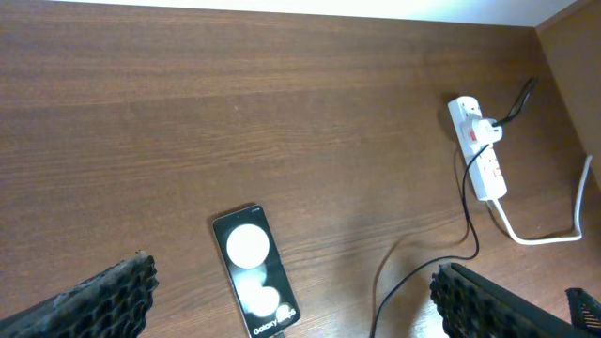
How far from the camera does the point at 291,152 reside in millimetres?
466

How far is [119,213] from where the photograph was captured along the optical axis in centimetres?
36.5

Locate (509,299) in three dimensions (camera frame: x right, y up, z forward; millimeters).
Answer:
(48, -30, 69)

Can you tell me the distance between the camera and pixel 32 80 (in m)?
0.365

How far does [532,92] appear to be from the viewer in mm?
745

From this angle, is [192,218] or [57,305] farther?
[192,218]

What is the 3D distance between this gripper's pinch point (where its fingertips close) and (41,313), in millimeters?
62

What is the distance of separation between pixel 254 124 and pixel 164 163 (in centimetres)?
13.6

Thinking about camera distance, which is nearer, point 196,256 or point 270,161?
point 196,256

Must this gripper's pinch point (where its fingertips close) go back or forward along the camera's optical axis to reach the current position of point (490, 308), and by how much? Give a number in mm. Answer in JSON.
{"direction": "back", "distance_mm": 22}

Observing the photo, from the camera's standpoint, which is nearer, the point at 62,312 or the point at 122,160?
the point at 62,312

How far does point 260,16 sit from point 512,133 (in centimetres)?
59.3

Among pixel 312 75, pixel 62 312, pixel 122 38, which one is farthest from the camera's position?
pixel 312 75

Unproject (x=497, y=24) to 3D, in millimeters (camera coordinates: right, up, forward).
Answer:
(495, 365, 761)

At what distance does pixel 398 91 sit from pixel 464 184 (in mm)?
218

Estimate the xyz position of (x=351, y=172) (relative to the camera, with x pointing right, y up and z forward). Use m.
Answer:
(0.082, -0.004, 0.497)

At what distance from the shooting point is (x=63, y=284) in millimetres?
329

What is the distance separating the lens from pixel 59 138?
0.361m

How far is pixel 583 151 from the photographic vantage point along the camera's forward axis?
76.2cm

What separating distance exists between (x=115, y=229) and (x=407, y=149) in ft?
1.533

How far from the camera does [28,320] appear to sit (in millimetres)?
58

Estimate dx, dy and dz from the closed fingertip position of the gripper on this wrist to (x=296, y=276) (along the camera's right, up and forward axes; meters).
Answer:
(-0.006, -0.115, 0.328)

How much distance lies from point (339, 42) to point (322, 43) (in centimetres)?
3.6

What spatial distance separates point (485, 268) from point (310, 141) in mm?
398

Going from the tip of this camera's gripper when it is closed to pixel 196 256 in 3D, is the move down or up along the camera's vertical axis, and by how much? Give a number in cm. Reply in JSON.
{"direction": "down", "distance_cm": 7.6}

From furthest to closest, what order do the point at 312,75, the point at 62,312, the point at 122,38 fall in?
the point at 312,75 → the point at 122,38 → the point at 62,312

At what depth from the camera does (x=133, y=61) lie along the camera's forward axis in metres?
0.414
